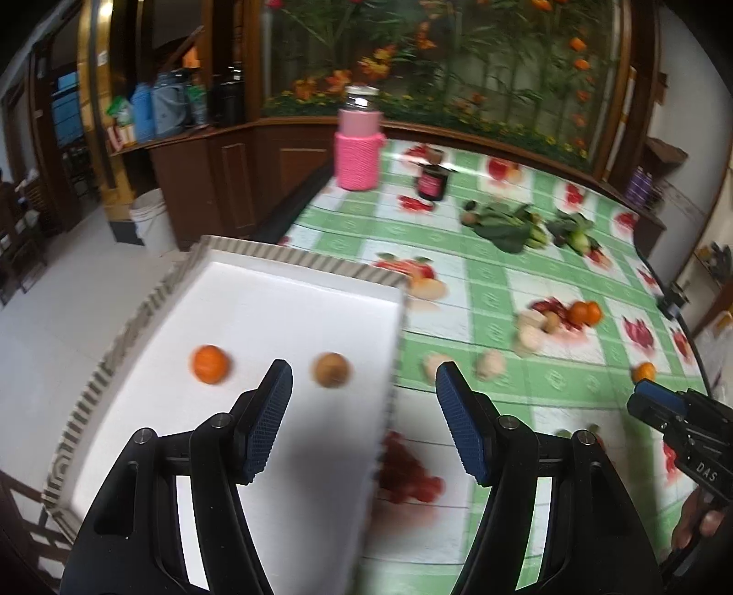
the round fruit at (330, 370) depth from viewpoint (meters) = 0.206
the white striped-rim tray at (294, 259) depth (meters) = 0.278
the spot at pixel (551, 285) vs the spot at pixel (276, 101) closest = spot at pixel (551, 285)
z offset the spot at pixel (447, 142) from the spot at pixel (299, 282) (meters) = 0.790
